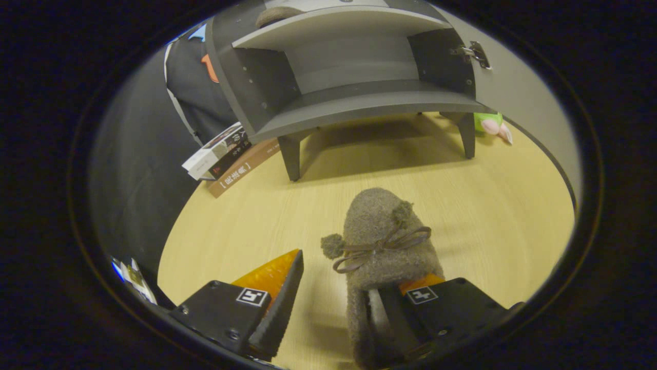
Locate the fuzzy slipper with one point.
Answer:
[383, 241]

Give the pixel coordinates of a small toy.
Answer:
(490, 124)

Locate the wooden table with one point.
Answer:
(502, 216)

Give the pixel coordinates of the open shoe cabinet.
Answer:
(348, 77)

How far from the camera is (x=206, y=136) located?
61.1 centimetres

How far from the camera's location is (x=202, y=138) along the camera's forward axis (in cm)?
61.9
